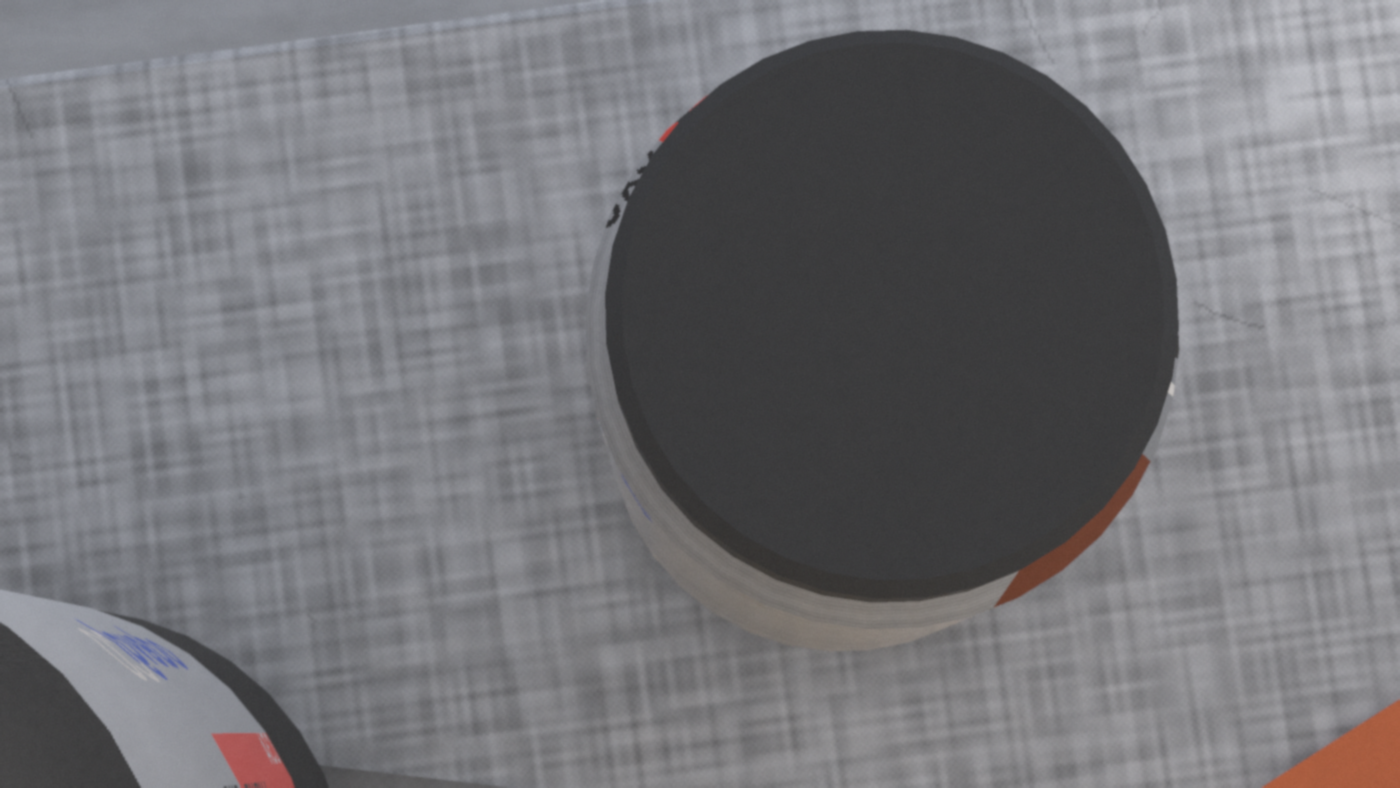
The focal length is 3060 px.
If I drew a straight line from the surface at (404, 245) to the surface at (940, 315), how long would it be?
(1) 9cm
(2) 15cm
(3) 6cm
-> 2
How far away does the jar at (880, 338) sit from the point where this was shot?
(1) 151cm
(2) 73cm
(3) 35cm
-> 3
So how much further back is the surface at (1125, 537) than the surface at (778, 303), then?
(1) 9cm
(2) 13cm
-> 2
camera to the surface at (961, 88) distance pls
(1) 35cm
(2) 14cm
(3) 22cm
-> 1
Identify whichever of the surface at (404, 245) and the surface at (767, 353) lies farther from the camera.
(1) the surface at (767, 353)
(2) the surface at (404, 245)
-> 2
